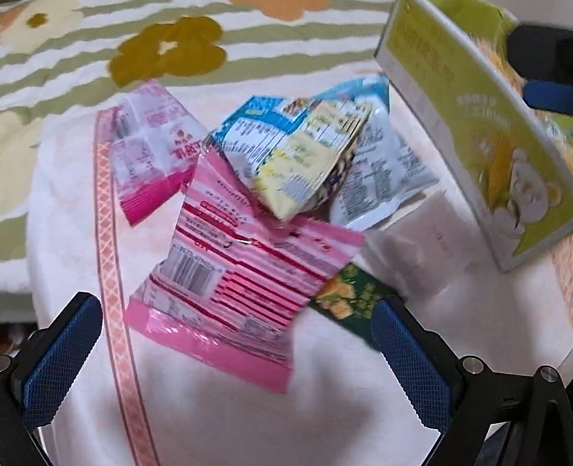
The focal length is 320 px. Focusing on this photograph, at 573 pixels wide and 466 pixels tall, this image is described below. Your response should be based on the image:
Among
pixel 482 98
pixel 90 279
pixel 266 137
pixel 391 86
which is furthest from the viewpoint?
pixel 391 86

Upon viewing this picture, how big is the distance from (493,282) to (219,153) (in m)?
0.28

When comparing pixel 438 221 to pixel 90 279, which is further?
pixel 438 221

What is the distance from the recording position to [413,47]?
0.30 metres

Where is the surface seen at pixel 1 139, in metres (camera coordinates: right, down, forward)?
(-0.532, -0.169, 0.406)

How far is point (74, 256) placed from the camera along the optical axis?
8.19 inches

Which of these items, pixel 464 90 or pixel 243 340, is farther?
pixel 464 90

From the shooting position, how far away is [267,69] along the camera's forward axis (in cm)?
61.6

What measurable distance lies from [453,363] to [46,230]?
10.99 inches

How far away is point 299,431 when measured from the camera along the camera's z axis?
0.637 feet

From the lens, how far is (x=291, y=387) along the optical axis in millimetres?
207

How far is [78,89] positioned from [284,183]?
58.2cm

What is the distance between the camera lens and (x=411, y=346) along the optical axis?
0.284 feet

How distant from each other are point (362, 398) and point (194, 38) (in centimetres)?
74.8

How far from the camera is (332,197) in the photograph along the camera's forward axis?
0.24 metres

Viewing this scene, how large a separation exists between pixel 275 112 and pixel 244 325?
0.13 m

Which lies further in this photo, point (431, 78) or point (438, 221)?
point (431, 78)

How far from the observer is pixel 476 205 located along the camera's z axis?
0.29 meters

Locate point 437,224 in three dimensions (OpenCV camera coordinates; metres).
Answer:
(0.126, -0.005, 0.246)

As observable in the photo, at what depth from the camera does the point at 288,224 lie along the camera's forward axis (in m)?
0.19

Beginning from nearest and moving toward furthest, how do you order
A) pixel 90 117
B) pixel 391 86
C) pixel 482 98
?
pixel 482 98, pixel 90 117, pixel 391 86

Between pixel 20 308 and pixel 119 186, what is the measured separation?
47.7 centimetres

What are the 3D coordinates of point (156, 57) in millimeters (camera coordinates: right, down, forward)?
(-270, -376, 569)
